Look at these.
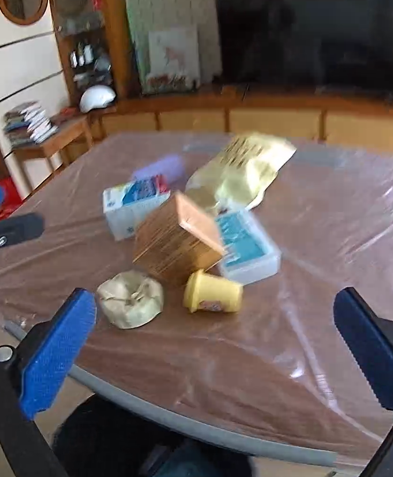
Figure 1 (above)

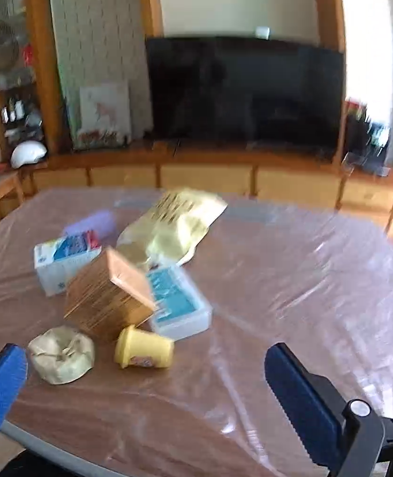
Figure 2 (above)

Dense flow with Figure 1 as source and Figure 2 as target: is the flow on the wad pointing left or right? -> left
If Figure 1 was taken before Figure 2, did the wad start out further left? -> no
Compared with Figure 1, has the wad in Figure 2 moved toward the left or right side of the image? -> left
